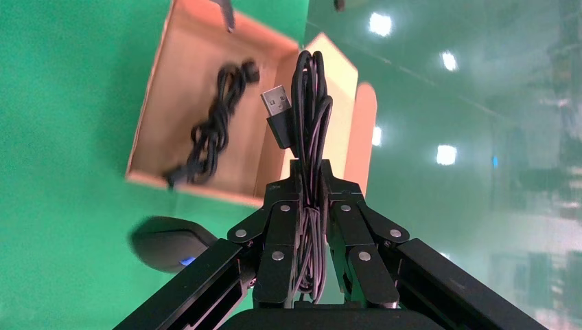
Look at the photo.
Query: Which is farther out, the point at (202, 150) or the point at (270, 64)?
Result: the point at (270, 64)
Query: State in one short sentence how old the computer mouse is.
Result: I can't tell the mouse's age from the photo.
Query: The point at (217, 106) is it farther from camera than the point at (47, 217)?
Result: yes
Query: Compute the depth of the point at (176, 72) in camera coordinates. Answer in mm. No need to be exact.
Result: 380mm
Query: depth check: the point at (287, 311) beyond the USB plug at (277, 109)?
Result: no
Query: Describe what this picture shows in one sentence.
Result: A black gripper holds a bundled dark USB cable above a green surface, with an open box containing another black cable and a dark computer mouse nearby.
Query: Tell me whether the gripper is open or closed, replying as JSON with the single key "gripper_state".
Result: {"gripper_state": "closed"}
